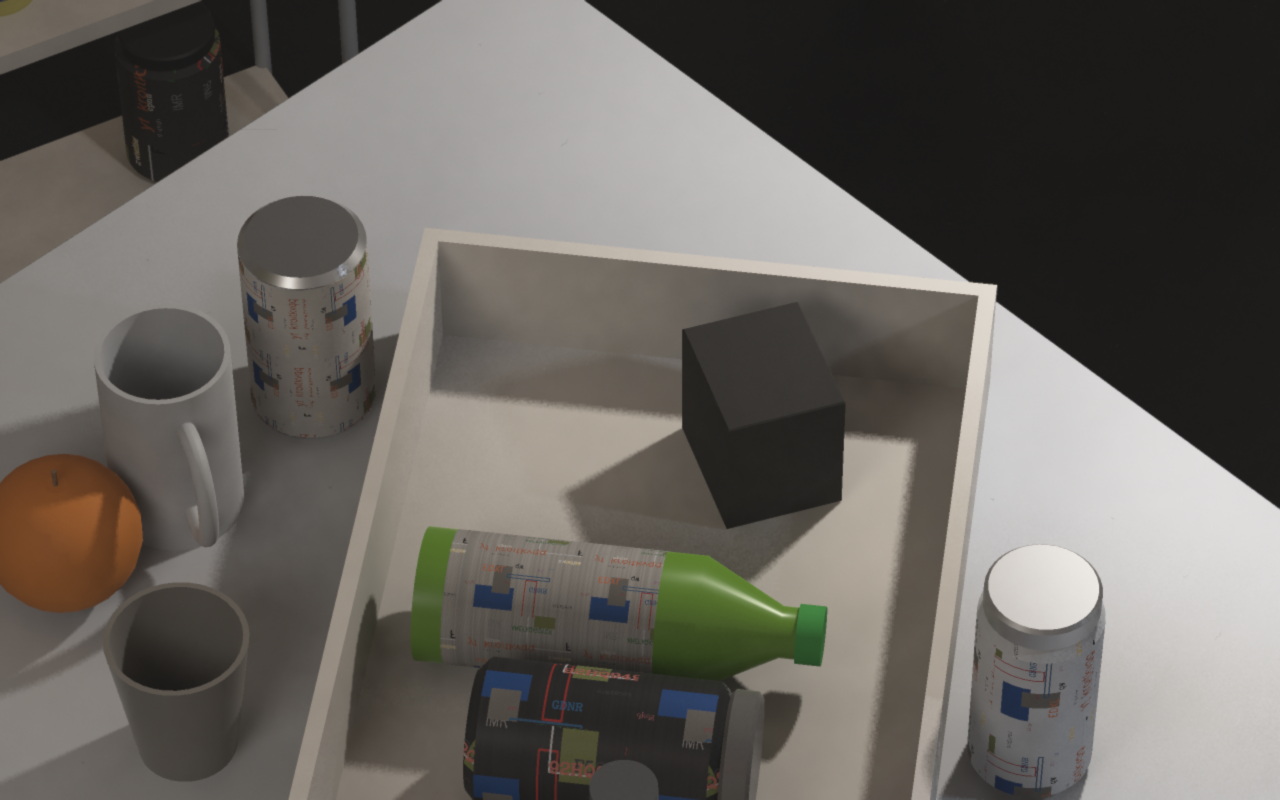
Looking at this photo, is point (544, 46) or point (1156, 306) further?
point (1156, 306)

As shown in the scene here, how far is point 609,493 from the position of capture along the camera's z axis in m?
2.583

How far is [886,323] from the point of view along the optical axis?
2603 millimetres

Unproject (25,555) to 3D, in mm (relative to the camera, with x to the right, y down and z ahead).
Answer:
(-306, 77, 2486)

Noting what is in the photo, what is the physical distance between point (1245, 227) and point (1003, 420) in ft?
4.623

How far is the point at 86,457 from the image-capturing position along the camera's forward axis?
252.4cm

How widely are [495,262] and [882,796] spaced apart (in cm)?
36.6

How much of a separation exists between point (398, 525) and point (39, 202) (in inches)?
58.39

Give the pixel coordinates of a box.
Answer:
(762,415)

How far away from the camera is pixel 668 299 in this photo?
2.613 meters

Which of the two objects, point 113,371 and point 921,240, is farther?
point 921,240

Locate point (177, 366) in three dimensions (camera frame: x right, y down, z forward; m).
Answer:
(-0.236, -0.017, 2.555)

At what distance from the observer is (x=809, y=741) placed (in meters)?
2.474

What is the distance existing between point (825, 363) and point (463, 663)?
24.2 cm

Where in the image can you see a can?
(307, 316)

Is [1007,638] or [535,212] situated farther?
[535,212]

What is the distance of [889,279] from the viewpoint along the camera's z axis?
8.482 feet

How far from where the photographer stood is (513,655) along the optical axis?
246.7 cm

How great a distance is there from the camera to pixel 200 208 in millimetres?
2726
